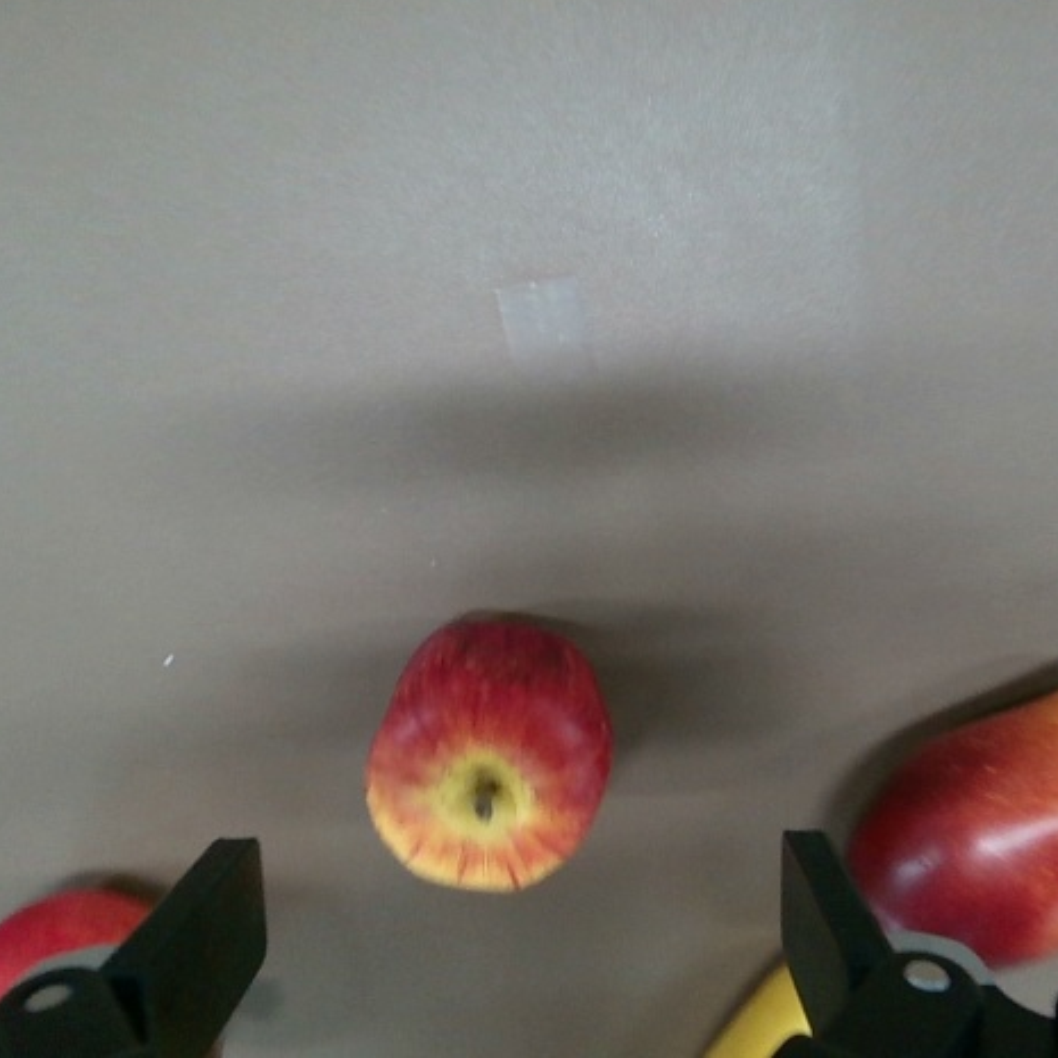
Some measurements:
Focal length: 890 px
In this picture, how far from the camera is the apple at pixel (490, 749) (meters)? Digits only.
0.227
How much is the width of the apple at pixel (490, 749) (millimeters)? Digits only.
62
